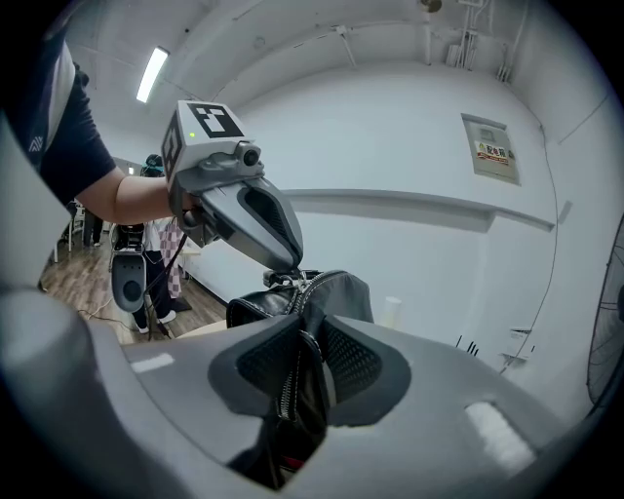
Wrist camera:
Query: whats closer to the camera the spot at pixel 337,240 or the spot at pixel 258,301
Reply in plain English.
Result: Between the spot at pixel 337,240 and the spot at pixel 258,301, the one more in the foreground is the spot at pixel 258,301.
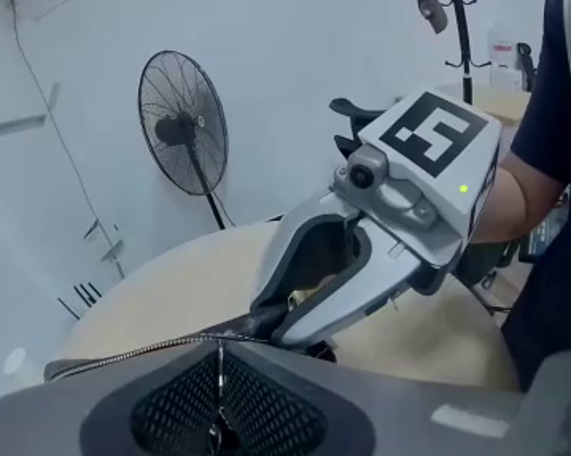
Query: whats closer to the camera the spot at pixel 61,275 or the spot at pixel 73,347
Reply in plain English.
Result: Between the spot at pixel 61,275 and the spot at pixel 73,347, the one more in the foreground is the spot at pixel 73,347.
